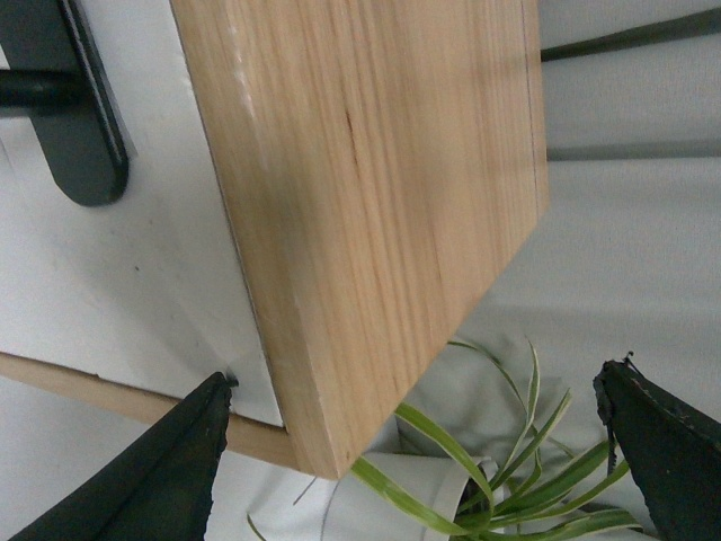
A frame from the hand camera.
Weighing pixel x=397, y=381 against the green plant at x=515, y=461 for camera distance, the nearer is pixel x=397, y=381.
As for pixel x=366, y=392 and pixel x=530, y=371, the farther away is pixel x=530, y=371.
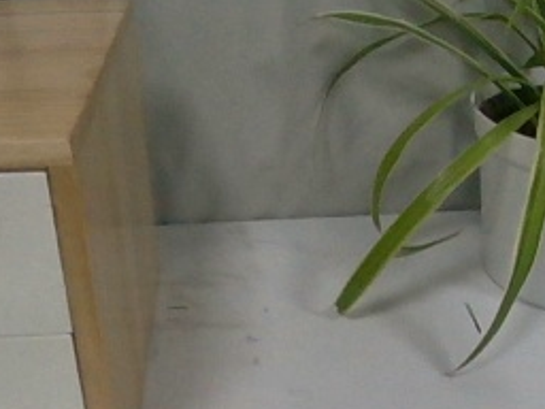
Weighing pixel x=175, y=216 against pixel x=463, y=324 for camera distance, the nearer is pixel x=463, y=324.
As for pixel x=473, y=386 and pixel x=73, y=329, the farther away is pixel x=473, y=386.
